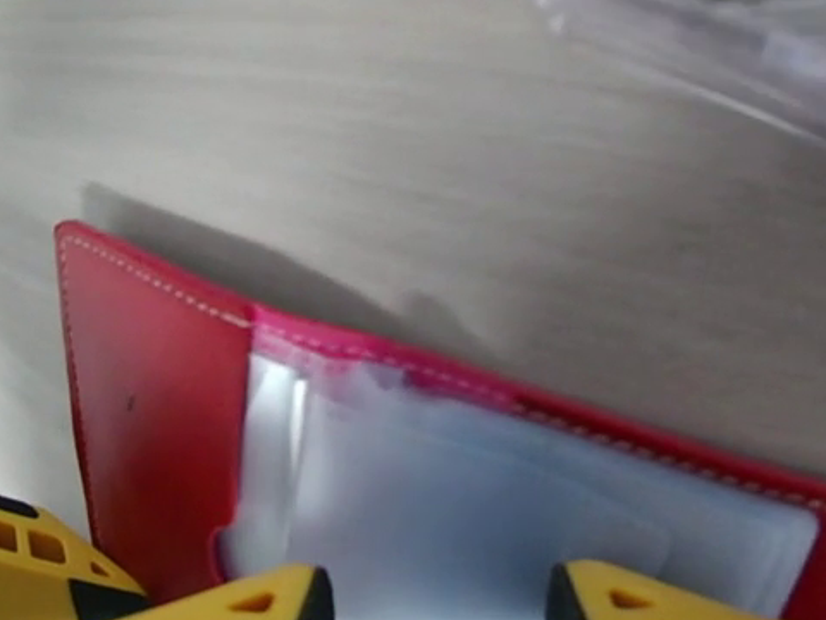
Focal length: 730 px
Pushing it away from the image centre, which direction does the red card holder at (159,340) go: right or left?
Left
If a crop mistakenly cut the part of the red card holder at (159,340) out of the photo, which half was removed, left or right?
Left
